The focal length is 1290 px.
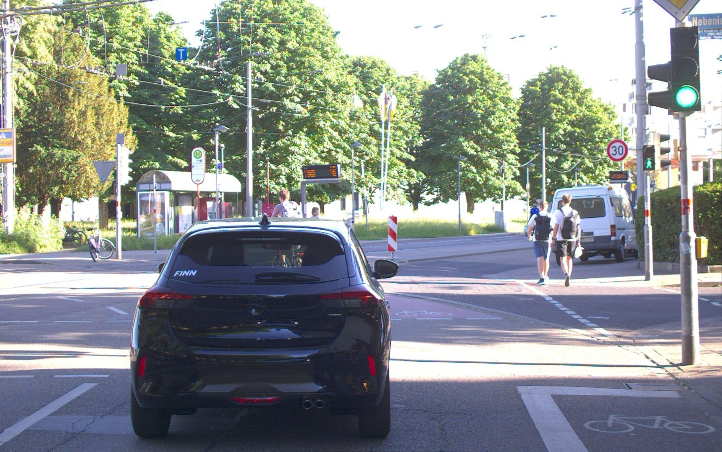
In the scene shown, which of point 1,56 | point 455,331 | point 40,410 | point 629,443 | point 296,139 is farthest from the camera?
point 296,139

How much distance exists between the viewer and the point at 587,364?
12909 millimetres

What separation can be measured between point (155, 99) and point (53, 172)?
1226 cm

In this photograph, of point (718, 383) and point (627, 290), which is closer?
point (718, 383)

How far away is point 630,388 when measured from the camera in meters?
11.3

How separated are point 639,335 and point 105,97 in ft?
141

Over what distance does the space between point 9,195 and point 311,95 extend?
18.5 meters

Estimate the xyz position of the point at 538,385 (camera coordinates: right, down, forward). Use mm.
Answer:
(1584, 1428, 11326)

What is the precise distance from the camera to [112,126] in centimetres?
5515

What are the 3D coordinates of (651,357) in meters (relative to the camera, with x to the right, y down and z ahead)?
(3.07, 1.42, 13.51)

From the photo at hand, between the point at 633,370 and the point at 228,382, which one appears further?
the point at 633,370

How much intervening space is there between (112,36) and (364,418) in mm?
58742

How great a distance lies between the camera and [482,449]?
820 centimetres

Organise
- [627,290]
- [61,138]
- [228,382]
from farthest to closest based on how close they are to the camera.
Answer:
1. [61,138]
2. [627,290]
3. [228,382]

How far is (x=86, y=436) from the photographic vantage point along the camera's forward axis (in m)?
8.62

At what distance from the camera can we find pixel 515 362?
13034 mm

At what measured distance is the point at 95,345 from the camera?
46.7 ft

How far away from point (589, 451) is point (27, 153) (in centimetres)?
4046

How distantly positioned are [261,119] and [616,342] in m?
43.9

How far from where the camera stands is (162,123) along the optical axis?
67106mm

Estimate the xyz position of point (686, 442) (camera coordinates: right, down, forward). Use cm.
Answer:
(217, 144, 850)

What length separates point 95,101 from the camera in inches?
2139

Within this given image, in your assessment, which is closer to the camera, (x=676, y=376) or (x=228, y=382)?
(x=228, y=382)
